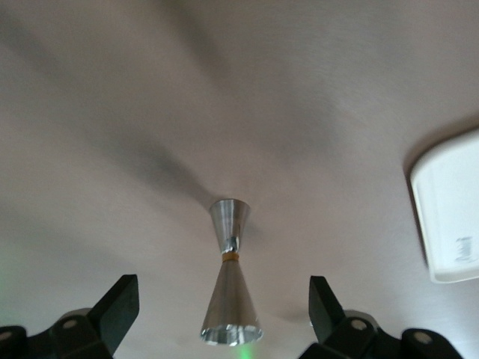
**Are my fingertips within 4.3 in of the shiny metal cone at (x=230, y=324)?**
Yes.

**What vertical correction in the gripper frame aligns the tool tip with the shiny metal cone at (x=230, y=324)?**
Down 1.5 in.

